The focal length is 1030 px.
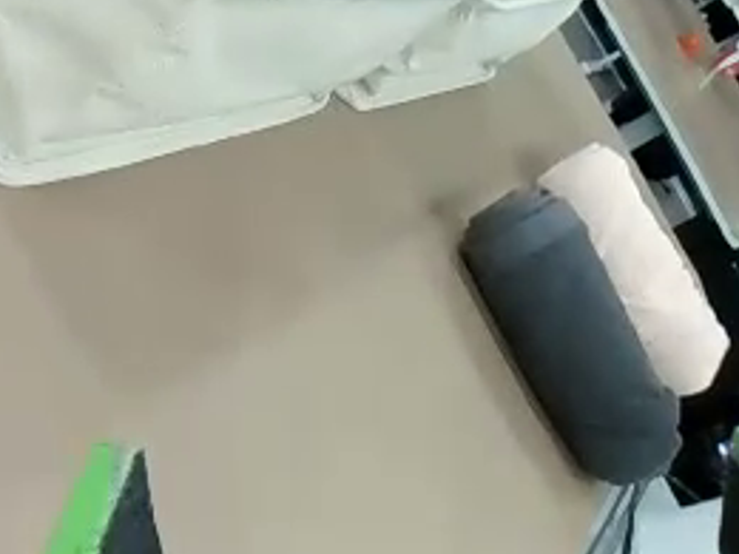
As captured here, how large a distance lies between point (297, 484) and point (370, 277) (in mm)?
159

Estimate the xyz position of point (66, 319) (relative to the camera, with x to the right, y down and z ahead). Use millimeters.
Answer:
(-116, 18, 385)

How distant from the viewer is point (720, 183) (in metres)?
1.973

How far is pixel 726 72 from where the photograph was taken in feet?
8.118

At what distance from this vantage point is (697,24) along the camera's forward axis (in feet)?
8.097

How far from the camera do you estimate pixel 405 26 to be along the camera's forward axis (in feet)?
1.694

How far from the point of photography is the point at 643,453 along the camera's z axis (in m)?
0.641

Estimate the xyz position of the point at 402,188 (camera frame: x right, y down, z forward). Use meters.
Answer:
(0.020, -0.055, 0.650)

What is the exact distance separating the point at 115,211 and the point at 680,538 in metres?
0.760

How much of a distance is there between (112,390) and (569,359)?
13.23 inches

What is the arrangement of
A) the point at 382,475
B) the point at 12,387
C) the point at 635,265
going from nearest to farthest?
the point at 12,387
the point at 382,475
the point at 635,265

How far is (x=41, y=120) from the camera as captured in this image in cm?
37.2

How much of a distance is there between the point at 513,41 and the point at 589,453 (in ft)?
1.033

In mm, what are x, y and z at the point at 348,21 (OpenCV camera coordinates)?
(-10, -110, 438)

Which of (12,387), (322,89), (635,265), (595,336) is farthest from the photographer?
(635,265)

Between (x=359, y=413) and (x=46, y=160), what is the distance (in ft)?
0.660

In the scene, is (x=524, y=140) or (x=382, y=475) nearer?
(x=382, y=475)

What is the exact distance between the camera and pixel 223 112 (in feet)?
1.574

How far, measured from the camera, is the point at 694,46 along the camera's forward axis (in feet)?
7.657

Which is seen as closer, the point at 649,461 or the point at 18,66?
the point at 18,66

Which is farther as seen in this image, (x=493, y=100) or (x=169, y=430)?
(x=493, y=100)

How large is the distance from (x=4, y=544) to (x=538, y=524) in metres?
0.364

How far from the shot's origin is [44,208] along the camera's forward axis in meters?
0.400
